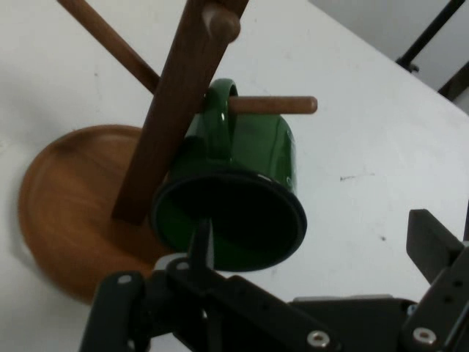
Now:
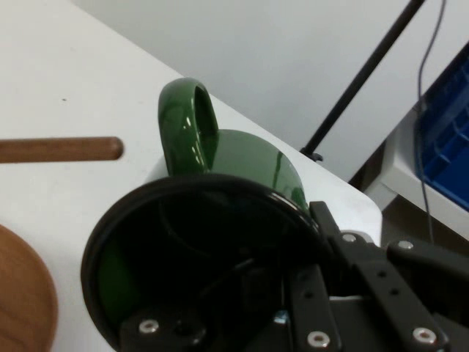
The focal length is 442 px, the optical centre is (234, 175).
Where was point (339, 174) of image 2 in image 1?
[432, 84]
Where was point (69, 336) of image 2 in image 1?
hidden
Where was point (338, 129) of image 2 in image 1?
[435, 35]
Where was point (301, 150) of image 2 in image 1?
[397, 60]
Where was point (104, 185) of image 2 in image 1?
hidden
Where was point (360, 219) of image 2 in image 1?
[456, 135]
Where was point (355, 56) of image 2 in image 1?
out of view
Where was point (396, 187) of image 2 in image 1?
out of view
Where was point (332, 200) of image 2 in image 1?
[430, 116]
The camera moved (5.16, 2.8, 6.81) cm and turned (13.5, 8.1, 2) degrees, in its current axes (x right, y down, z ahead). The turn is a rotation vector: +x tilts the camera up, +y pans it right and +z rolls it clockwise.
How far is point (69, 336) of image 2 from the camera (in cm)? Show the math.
In image 1: hidden, so can't triangulate
Depth ≈ 29.0 cm
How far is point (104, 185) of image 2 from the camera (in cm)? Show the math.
In image 1: hidden, so can't triangulate
Depth ≈ 40.2 cm
